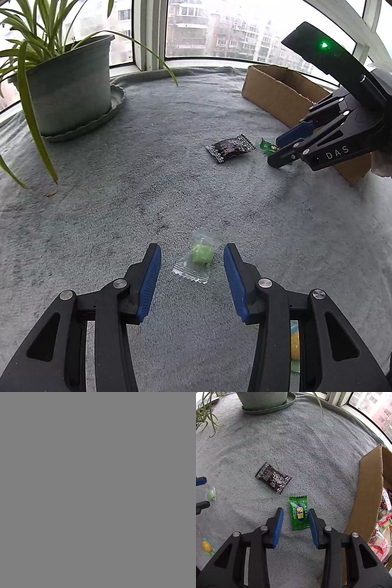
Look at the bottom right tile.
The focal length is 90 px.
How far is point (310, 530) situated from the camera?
12.1cm

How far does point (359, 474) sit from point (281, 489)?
0.136m

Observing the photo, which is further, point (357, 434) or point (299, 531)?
point (357, 434)

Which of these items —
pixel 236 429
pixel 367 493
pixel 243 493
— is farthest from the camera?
pixel 236 429

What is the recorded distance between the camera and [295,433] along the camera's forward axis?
0.482 feet

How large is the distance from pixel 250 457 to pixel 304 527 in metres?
0.139

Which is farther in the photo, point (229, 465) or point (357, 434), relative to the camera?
point (357, 434)

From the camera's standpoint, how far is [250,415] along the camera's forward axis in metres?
0.156

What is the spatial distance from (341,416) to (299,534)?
290mm

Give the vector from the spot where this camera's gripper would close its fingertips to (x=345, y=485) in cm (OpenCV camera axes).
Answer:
(8.2, -3.9, 0.4)

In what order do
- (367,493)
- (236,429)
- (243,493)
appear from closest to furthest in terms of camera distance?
(367,493)
(243,493)
(236,429)

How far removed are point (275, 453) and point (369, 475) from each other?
0.149 metres

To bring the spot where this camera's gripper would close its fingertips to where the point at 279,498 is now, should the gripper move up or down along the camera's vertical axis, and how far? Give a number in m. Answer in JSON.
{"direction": "up", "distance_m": 0.021}

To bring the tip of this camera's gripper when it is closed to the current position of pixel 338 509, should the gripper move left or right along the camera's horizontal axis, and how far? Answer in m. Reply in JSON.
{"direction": "right", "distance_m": 0.065}

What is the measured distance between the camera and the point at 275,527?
8.1 centimetres

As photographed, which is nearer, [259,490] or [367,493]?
[367,493]

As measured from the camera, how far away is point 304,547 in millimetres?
117

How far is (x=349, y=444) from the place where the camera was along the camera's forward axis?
0.484ft

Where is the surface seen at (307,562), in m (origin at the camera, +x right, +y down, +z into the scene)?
(0.020, 0.114, 0.113)

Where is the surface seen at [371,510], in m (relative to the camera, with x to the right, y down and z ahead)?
(0.089, 0.024, 0.077)

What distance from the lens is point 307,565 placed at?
0.111 meters

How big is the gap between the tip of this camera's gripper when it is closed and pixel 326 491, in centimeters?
5.4

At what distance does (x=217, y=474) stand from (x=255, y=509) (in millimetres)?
108

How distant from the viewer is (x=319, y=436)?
0.484ft

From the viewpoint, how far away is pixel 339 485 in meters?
0.133

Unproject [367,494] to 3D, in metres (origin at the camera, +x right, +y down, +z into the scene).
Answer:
(0.098, 0.007, 0.096)

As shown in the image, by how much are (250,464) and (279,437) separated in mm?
70
